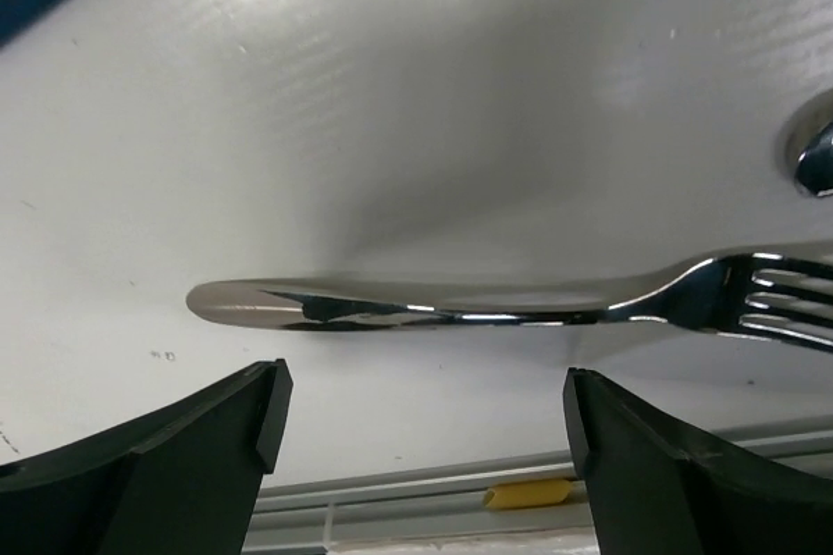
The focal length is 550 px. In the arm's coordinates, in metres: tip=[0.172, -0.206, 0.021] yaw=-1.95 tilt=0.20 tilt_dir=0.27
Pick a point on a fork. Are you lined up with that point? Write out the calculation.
Fork: at (746, 296)
Spot straight below the gripper: (430, 343)
Error right in the image ≈ 0.078 m
Error up in the image ≈ 0.029 m
Image right, in the arm's axes = (cos(yaw), sin(yaw)) = (cos(-1.95), sin(-1.95)) = (-0.370, -0.929)
Image up, in the arm's axes = (-sin(yaw), cos(yaw)) = (0.929, -0.370)
Move = error right × image right + error up × image up = 0.078 × (-0.370, -0.929) + 0.029 × (0.929, -0.370) = (-0.002, -0.083) m
Goal = tip + move = (0.172, -0.206) + (-0.002, -0.083) = (0.170, -0.289) m
Distance to move = √((-0.002)² + (-0.083)²) = 0.083 m
Lined up (within 0.02 m)? 0.083 ≥ 0.02, so no
